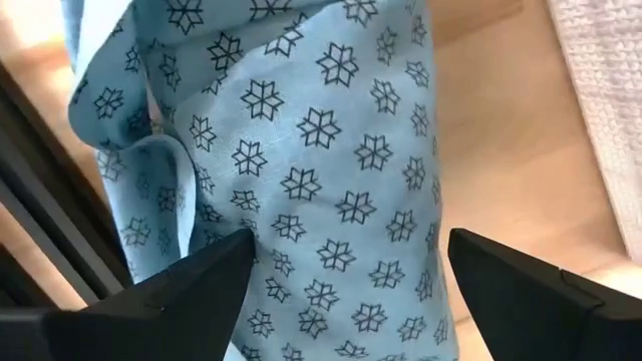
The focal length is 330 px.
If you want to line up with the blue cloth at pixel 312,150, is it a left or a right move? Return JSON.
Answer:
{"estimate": "left"}
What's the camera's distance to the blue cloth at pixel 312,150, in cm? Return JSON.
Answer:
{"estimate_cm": 9.3}
